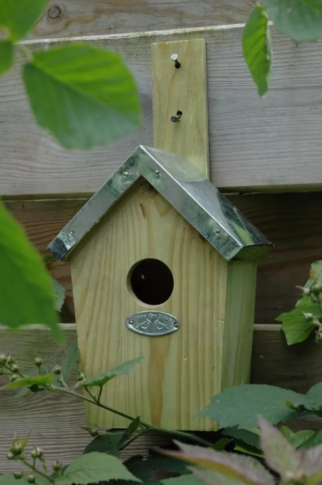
Prompt: What's the grasp width for the circular entrance hole at pixel [151, 281]? In centimetres, please. Format: JSON
Response: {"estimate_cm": 3.5}

Prompt: depth from camera for the circular entrance hole at pixel [151, 281]
In centimetres, please. Format: JSON
Response: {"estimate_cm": 72.9}

Prompt: Next: overall length of the oval metal plaque at pixel [153, 323]. In centimetres, please. Format: JSON
Response: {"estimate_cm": 3.7}

Prompt: Report the depth value at the plant stem at pixel [132, 419]. In centimetres, please. Format: JSON
Response: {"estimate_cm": 61.0}

Prompt: please estimate depth for the oval metal plaque at pixel [153, 323]
In centimetres, please. Format: JSON
Response: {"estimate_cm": 63.2}

